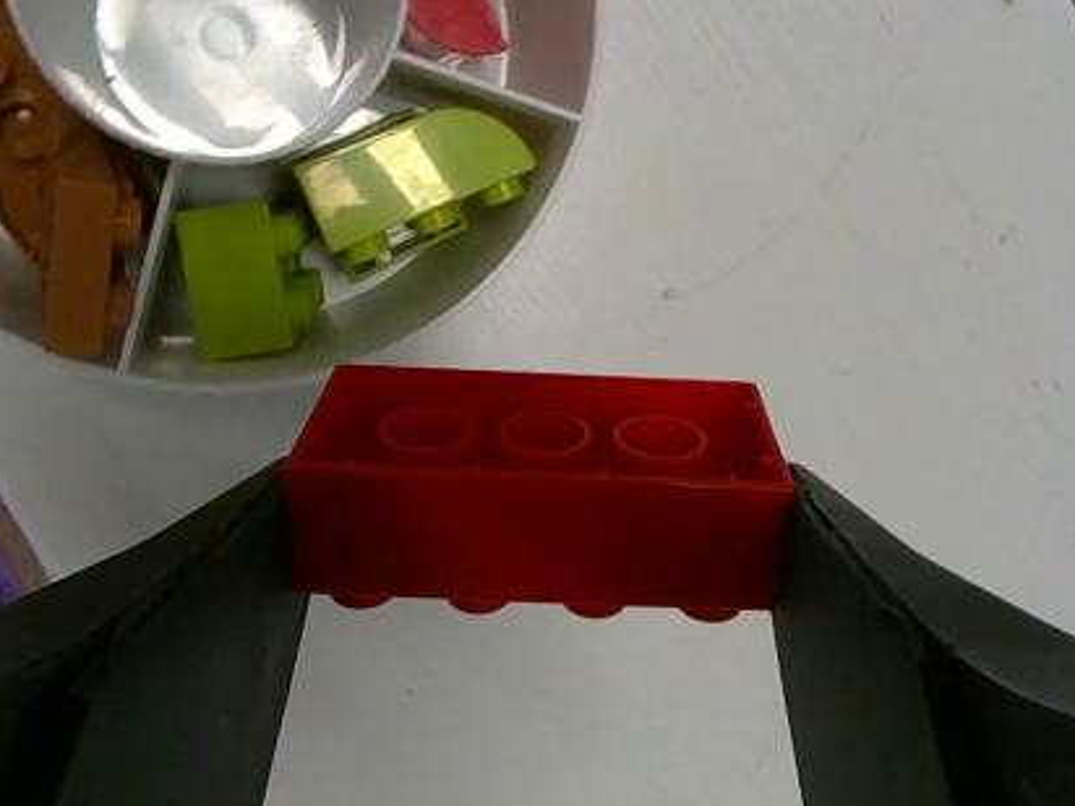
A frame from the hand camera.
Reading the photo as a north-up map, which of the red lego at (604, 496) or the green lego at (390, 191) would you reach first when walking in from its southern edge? The red lego
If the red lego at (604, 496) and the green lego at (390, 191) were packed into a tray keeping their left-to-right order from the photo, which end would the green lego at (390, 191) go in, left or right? Left
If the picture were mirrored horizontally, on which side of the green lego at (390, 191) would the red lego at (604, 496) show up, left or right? Left
